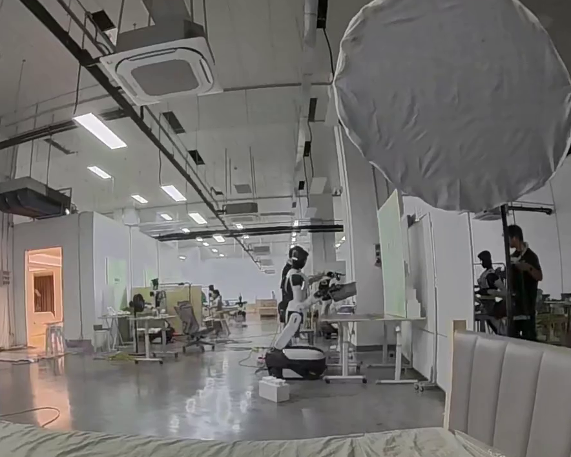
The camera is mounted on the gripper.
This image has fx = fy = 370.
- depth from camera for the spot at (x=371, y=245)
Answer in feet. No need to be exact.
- 20 feet
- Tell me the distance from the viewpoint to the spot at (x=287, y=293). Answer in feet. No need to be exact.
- 14 feet
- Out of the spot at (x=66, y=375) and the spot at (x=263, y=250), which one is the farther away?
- the spot at (x=263, y=250)
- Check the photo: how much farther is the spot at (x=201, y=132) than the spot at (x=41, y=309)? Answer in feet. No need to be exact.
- 6 feet
